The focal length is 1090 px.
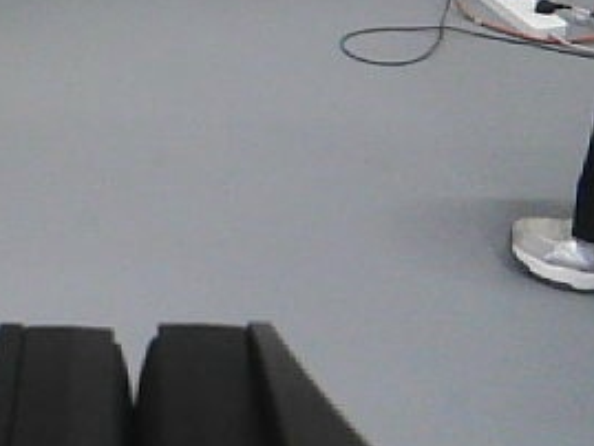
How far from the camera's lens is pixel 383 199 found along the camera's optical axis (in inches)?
68.36

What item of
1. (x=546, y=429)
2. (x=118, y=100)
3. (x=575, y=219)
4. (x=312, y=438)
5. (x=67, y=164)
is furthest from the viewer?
(x=118, y=100)

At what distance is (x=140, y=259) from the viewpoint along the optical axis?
5.100ft

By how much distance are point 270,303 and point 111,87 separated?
618mm

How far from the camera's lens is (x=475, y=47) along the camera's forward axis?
218.0cm

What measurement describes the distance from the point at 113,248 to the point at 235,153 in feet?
1.052

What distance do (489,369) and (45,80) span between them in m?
0.940

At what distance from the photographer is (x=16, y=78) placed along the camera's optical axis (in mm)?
1928

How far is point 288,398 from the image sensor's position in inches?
4.44

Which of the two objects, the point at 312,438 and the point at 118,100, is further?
the point at 118,100

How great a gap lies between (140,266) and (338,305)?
27.9cm

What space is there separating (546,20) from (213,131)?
0.781m

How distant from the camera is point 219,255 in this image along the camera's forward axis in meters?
1.584

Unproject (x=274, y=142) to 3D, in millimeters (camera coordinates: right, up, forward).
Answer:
(-36, 134, 1837)

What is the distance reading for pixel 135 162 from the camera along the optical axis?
1748 millimetres

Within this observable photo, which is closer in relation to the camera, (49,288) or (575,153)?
(49,288)

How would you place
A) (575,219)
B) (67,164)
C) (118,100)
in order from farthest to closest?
(118,100) > (67,164) > (575,219)

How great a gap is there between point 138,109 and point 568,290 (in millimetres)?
752

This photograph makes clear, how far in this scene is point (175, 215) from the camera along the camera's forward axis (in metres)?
1.648

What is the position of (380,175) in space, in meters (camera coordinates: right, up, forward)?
(0.133, 0.077, 1.791)

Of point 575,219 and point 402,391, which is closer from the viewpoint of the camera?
point 402,391

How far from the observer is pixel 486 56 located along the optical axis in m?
2.150

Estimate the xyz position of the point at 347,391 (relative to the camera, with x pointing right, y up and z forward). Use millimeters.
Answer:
(59, -206, 1398)
